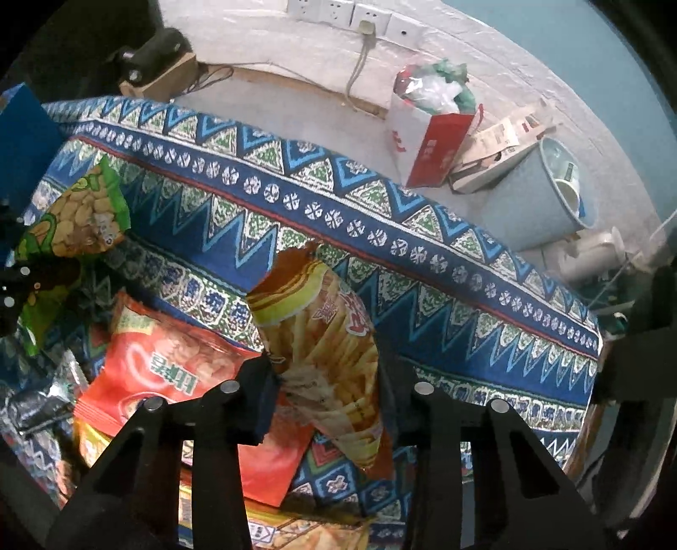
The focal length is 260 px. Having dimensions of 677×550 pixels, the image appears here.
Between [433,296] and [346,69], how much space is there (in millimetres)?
676

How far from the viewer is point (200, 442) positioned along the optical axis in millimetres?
52

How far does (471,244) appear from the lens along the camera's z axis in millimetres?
152

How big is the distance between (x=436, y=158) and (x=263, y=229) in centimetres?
47.5

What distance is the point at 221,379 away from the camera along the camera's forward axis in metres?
0.115

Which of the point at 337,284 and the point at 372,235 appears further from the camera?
the point at 372,235

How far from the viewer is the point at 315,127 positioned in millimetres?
616

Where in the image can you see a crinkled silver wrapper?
[38, 401]

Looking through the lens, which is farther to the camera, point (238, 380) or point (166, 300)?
point (166, 300)

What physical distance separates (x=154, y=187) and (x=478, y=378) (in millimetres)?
269

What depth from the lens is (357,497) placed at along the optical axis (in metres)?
0.131

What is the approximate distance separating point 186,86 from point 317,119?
0.486 meters

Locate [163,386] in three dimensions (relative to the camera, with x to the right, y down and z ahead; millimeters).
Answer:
(-86, 59, 108)

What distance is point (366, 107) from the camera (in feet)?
2.068

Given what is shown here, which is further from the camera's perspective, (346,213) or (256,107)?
(256,107)

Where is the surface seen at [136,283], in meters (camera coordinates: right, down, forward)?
(-0.130, 0.007, 0.142)

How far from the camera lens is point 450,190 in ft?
2.013

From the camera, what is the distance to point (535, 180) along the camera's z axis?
39.6cm
